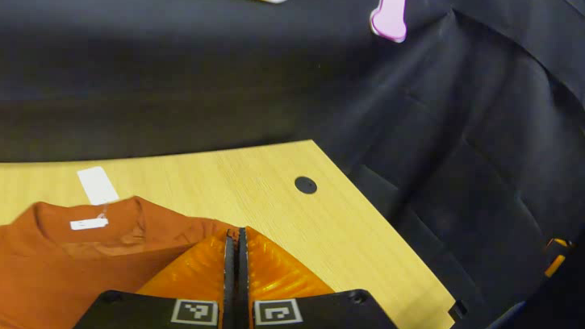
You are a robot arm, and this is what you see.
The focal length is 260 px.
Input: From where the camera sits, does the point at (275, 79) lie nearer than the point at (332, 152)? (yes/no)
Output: yes
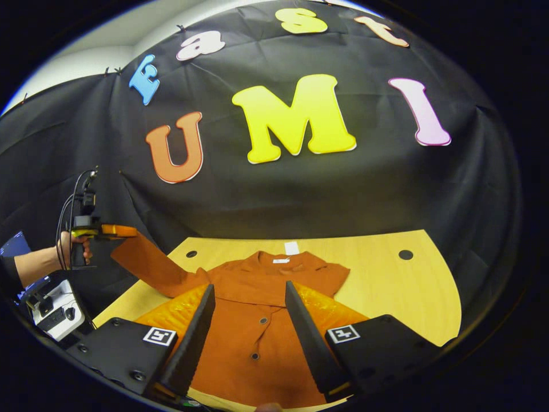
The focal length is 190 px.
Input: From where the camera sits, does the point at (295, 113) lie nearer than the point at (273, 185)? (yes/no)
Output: yes
